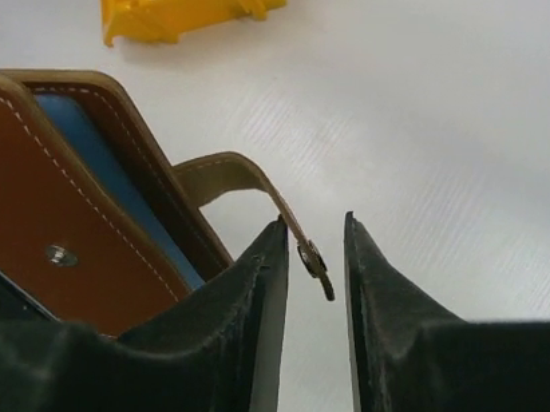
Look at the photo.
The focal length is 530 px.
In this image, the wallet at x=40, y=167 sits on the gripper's left.
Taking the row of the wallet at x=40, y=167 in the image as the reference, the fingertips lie below it.
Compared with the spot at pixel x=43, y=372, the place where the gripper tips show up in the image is higher.
